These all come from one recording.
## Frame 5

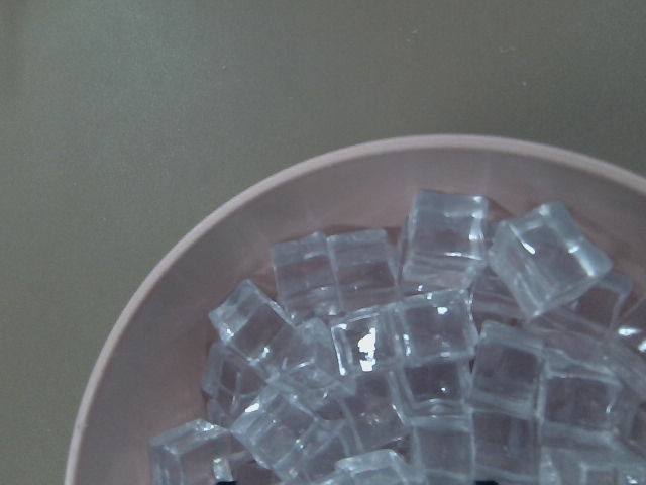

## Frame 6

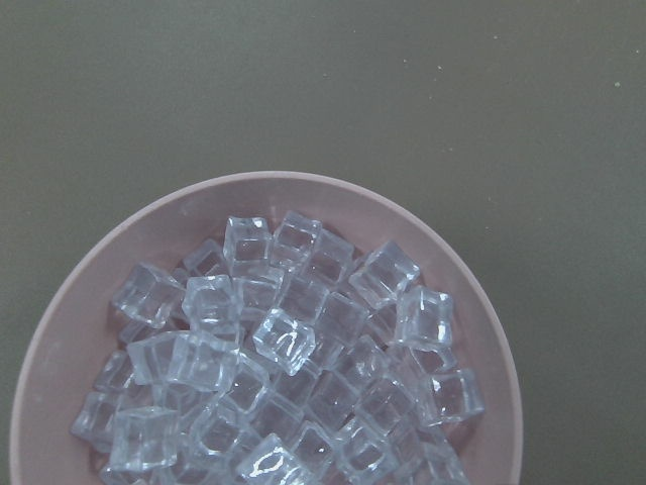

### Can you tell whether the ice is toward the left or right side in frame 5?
right

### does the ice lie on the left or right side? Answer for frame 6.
left

